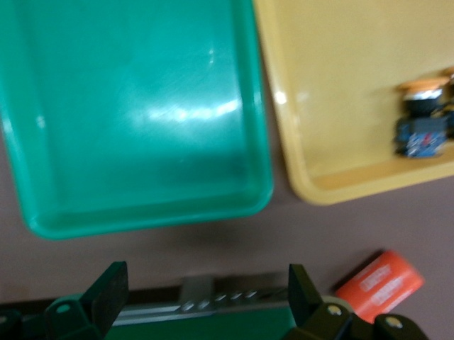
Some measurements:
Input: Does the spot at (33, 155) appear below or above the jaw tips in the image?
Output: Above
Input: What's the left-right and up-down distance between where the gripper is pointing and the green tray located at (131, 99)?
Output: Left 8.9 cm, up 11.9 cm
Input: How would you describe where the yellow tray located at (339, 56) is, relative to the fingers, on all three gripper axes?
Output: Right 12.9 cm, up 16.5 cm, forward 14.2 cm
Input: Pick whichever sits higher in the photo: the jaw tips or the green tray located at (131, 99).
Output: The green tray located at (131, 99)
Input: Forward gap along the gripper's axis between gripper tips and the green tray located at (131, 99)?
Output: 13.6 cm
